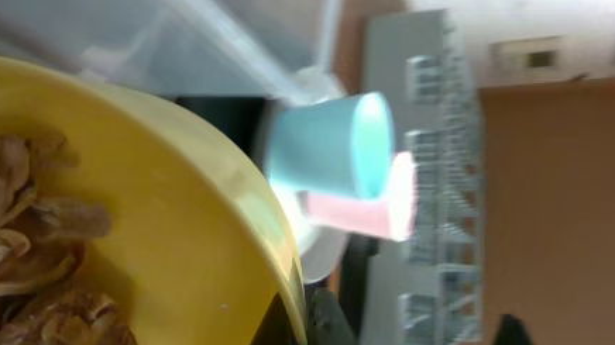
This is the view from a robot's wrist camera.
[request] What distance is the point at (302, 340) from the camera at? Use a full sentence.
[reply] From the lens, the point at (302, 340) is about 7.3cm away.
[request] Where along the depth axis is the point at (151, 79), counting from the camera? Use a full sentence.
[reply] Along the camera's viewing axis, the point at (151, 79) is 24.6cm out.
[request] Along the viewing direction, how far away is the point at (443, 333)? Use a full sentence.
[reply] The distance between the lens and the point at (443, 333) is 50.2cm.
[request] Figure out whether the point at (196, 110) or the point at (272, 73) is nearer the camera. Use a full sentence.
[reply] Looking at the point at (272, 73) and the point at (196, 110), what sits nearer the lens is the point at (272, 73).
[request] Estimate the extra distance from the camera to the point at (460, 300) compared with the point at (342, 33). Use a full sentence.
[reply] Relative to the point at (342, 33), the point at (460, 300) is further back by 38.6cm.
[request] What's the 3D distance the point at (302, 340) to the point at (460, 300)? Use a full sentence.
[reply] A straight line from the point at (302, 340) to the point at (460, 300) would be 90.9cm long.
